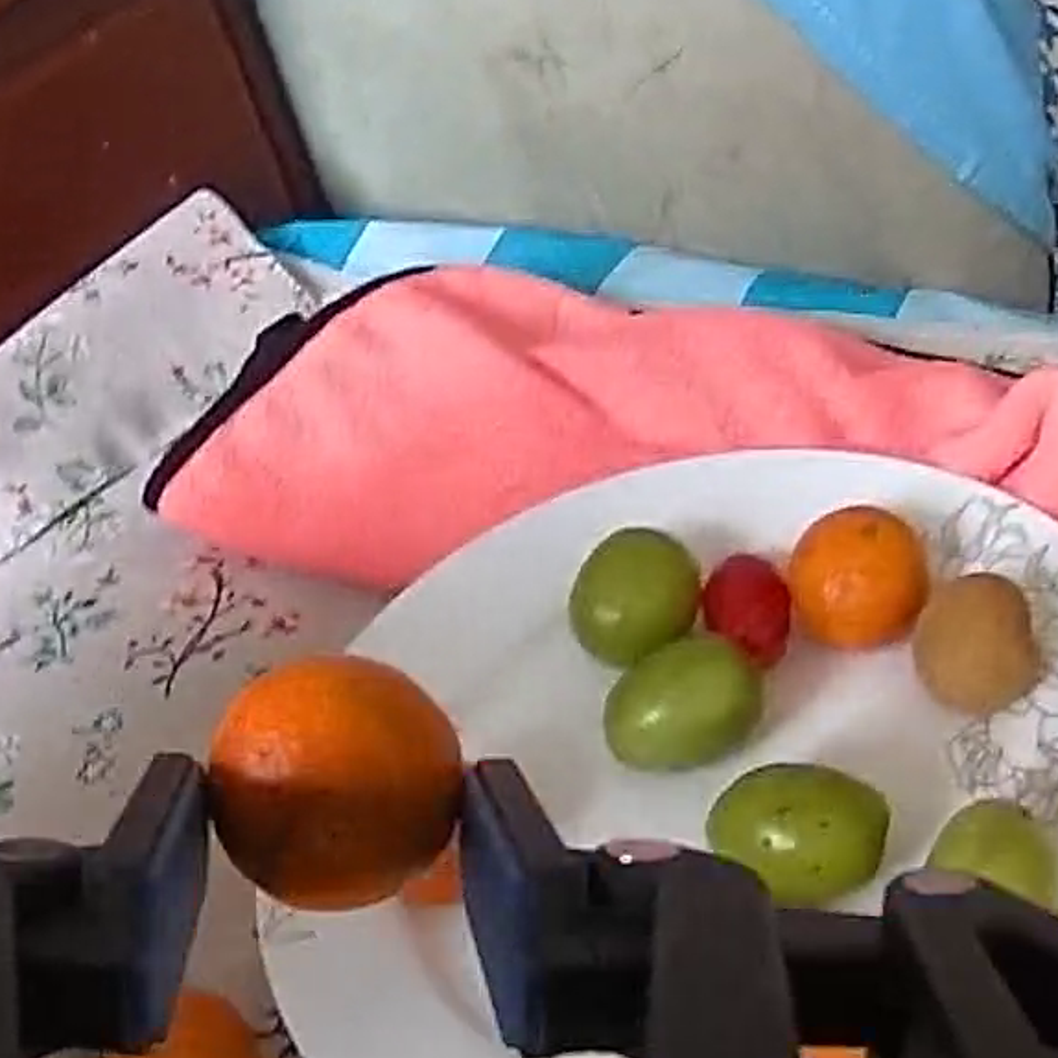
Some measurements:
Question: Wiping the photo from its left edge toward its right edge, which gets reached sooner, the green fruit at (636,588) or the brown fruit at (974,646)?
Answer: the green fruit

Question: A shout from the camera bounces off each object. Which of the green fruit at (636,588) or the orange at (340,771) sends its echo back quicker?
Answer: the orange

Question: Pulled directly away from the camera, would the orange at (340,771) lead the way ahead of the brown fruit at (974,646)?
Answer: no

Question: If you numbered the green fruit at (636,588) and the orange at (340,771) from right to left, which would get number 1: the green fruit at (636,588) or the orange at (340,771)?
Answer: the green fruit

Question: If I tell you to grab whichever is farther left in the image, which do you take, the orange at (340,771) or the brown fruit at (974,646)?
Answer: the orange

